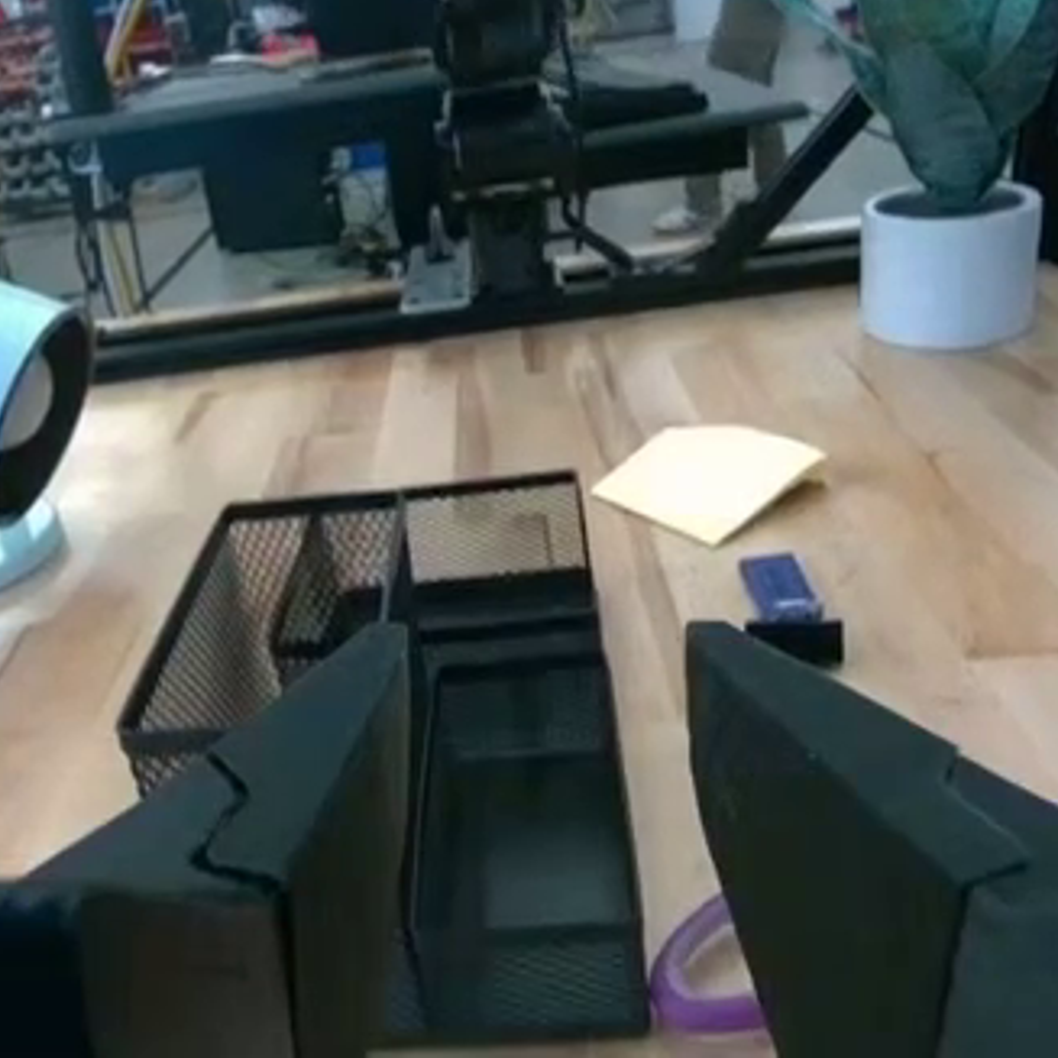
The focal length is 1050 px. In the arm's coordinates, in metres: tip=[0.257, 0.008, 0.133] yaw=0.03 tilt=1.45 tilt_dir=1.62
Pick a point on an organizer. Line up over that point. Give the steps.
Organizer: pixel (444, 671)
Where the gripper would land: below the picture
Gap right in the picture ≈ -0.034 m
Gap up in the picture ≈ 0.200 m
Picture right, in the arm's axes = (cos(yaw), sin(yaw)) = (cos(0.03), sin(0.03)) = (1.000, 0.030)
Picture up, in the arm's axes = (-sin(yaw), cos(yaw)) = (-0.030, 1.000)
Move = gap right · picture right + gap up · picture up = -0.034 · (1.000, 0.030) + 0.200 · (-0.030, 1.000) = (-0.040, 0.199) m
Target = tip + move = (0.257, 0.008) + (-0.040, 0.199) = (0.217, 0.207) m
Distance to move = √((-0.040)² + 0.199²) = 0.203 m
Lined up before the move (within 0.02 m)? 0.203 ≥ 0.02, so no
